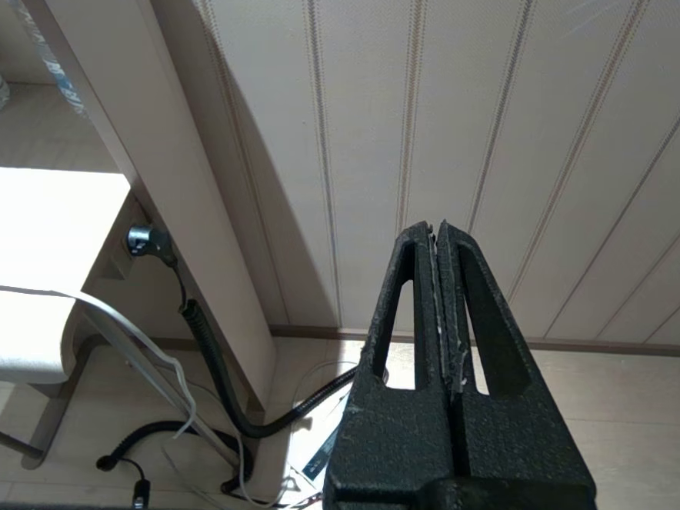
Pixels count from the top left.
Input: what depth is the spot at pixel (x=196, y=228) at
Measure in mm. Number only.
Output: 711
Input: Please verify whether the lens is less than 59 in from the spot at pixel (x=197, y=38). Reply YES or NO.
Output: YES
